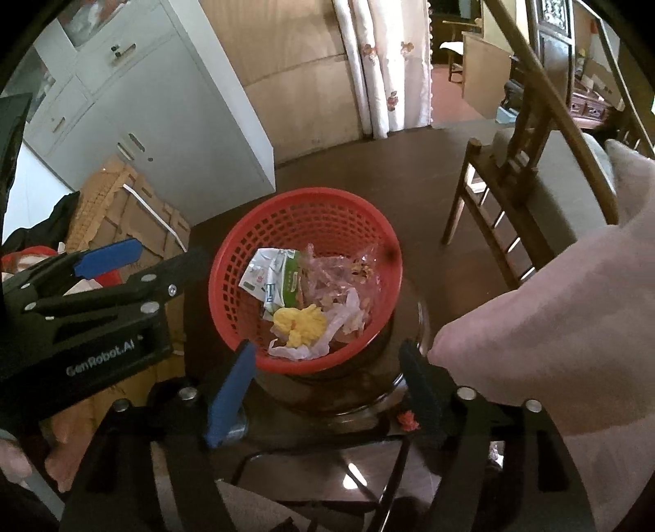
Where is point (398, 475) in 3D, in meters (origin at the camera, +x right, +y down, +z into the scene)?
(0.127, 0.360, 0.342)

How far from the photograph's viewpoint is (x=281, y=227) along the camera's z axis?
0.320 metres

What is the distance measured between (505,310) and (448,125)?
1584 millimetres

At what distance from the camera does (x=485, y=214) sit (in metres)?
0.517

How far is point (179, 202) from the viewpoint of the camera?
99.1 cm

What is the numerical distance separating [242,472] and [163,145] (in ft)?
4.006

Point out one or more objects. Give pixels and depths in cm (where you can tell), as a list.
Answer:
- small red scrap (407, 419): 61.9 cm
- red mesh basket (303, 196)
- pink sleeve (552, 307)
- yellow crumpled wad (301, 325): 25.3 cm
- green-and-white carton (278, 278): 27.2 cm

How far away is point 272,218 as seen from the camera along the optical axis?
0.307 metres

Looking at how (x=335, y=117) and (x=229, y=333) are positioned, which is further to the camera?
(x=335, y=117)

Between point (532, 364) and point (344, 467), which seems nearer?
point (532, 364)

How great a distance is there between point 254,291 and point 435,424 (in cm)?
26.9

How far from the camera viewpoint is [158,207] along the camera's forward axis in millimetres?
894

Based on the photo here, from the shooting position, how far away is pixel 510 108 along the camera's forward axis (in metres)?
1.064

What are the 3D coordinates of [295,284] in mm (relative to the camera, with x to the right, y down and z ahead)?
(-36, 7, 272)

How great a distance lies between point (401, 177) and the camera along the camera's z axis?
1.055 metres

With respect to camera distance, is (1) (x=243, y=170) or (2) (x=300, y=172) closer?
(1) (x=243, y=170)

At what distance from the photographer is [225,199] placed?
106.2cm

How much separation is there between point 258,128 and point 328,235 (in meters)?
1.030
